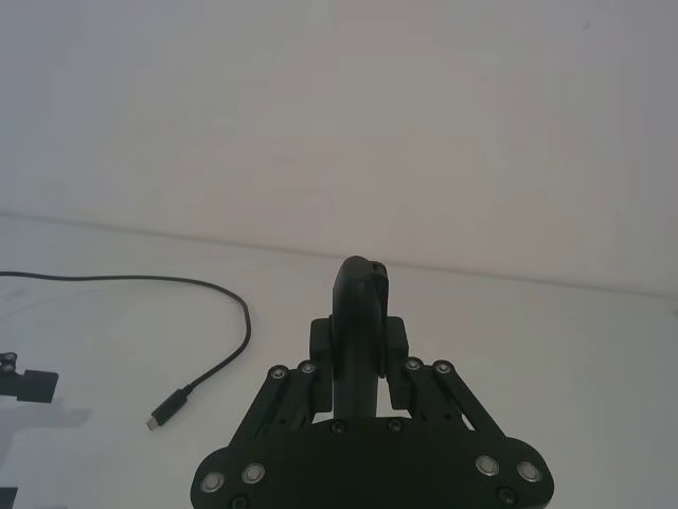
<question>Can you tell how far pixel (111, 127) is from the camera? I need it in centimetres. Number only.</question>
<answer>53.0</answer>
<question>Give me the depth of pixel (249, 148). I need it in centimetres. Number only.</question>
<answer>49.7</answer>
<question>How far would I have to move to get from pixel (335, 27) to pixel (327, 300) in a straight line? I need it in centimetres. Number only.</question>
<answer>27.4</answer>
<question>What's the distance to pixel (155, 46) from the camera position? I need it in centimetres. Number only.</question>
<answer>46.9</answer>
<question>Estimate, in the real 3D scene, the distance from pixel (111, 127) to pixel (155, 46). I need it in centimetres. Number only.</question>
<answer>12.6</answer>
<question>Who's farther from the camera here, pixel (450, 450) or pixel (335, 27)?</question>
<answer>pixel (335, 27)</answer>
<question>What is the distance between the camera and pixel (184, 246)? I need it in centimetres. Number only.</question>
<answer>51.0</answer>
